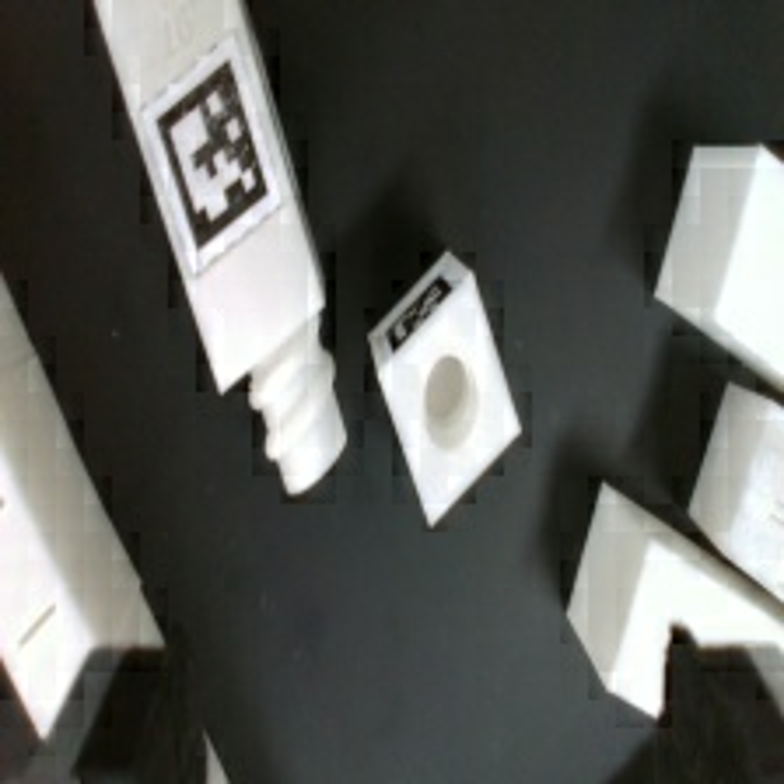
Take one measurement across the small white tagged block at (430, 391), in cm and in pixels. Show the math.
Actual size ≈ 3.1 cm
Opposite edges: (390, 404), (501, 369)
Apparent size = √((501 − 390)² + (404 − 369)²) = 116 px
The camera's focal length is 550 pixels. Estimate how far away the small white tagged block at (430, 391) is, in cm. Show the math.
Distance from the camera = focal length × actual size ÷ apparent size = 550 × 3.1 ÷ 116 = 14.7 cm
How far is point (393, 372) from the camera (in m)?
0.152
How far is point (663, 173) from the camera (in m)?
0.186
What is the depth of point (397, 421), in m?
0.154
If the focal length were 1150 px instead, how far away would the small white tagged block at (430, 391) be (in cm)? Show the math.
Distance from the camera = focal length × actual size ÷ apparent size = 1150 × 3.1 ÷ 116 = 30.7 cm
